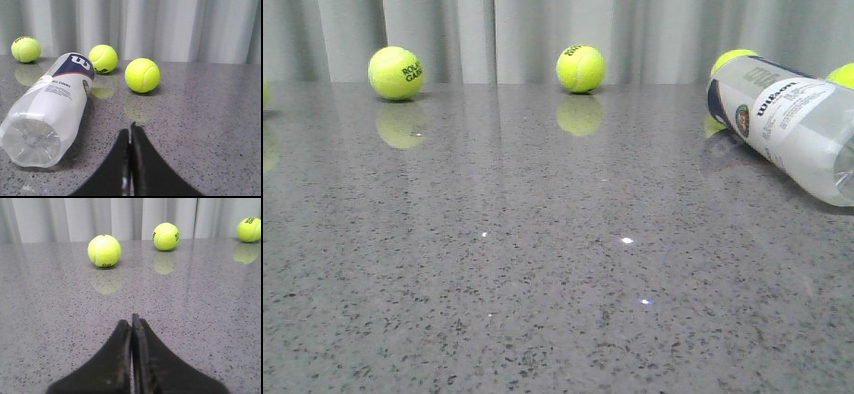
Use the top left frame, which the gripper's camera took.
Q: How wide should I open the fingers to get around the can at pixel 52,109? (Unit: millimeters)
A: The can at pixel 52,109 is approximately 74 mm in width.
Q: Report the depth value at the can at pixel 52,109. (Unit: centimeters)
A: Along the camera's viewing axis, the can at pixel 52,109 is 22.7 cm out.
